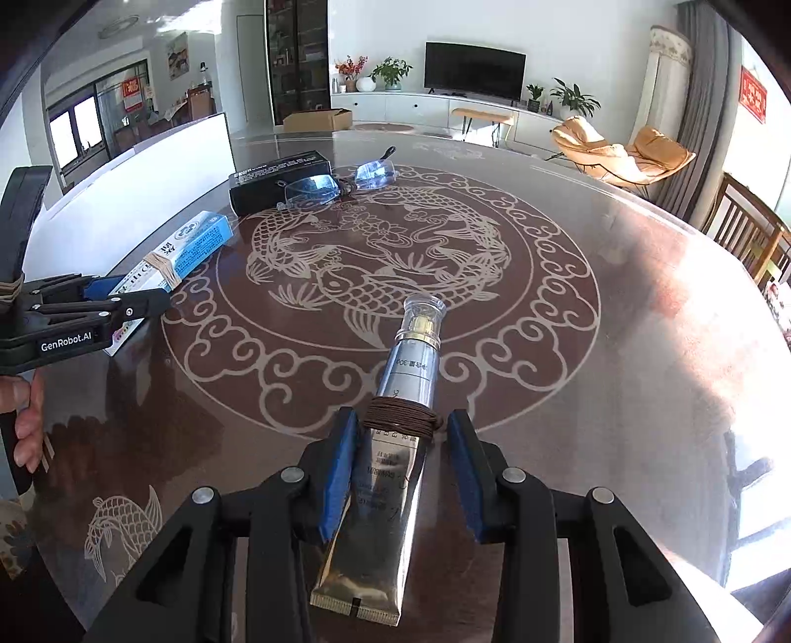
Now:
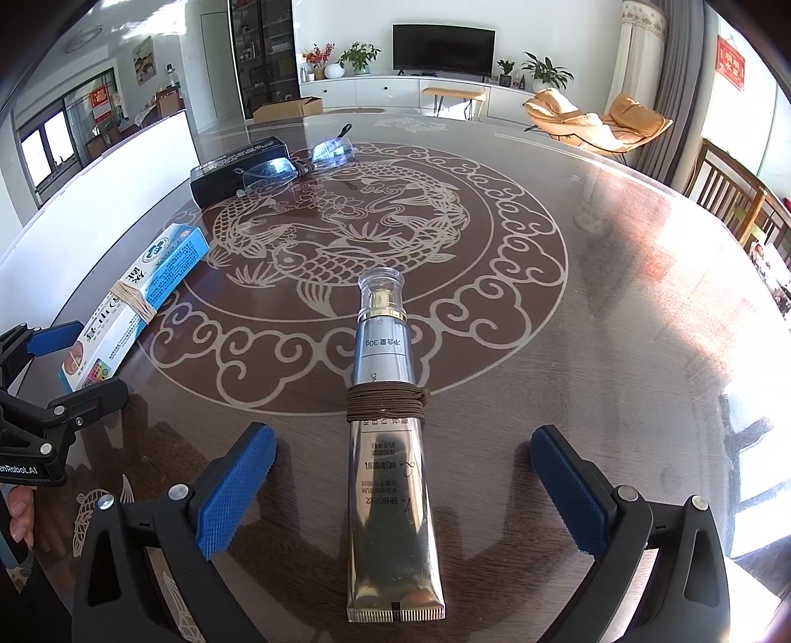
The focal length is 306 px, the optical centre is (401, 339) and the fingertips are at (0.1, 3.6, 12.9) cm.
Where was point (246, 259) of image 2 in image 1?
[289, 278]
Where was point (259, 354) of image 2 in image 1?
[306, 379]
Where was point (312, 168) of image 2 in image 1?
[354, 188]
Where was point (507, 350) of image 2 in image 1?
[545, 393]
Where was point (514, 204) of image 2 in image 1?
[551, 243]
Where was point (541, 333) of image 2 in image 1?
[575, 377]
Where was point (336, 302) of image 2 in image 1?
[385, 334]
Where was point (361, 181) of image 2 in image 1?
[404, 207]
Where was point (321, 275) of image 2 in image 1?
[368, 304]
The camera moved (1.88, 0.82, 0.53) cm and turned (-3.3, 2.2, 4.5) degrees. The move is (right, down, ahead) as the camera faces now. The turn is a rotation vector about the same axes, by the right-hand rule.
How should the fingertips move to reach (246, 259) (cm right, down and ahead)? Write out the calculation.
Same point in image 1: (289, 278)
Lens distortion: too large to triangulate
Depth by eye ≈ 18.4 cm
Right of the camera ≈ -10.6 cm
Down from the camera ≈ -5.4 cm
From the fingertips = (right, down, depth) - fingertips = (-10.6, -5.4, 18.4) - (0.1, 3.6, 12.9) = (-10.7, -9.0, 5.5) cm
Between the fingers? no
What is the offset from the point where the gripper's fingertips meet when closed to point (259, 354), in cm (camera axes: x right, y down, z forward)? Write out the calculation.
Same point in image 1: (306, 379)
Lens distortion: too large to triangulate
Depth by eye ≈ 13.9 cm
Right of the camera ≈ -7.0 cm
Down from the camera ≈ 0.7 cm
From the fingertips = (right, down, depth) - fingertips = (-7.0, 0.7, 13.9) - (0.1, 3.6, 12.9) = (-7.1, -2.9, 1.0) cm
Between the fingers? no
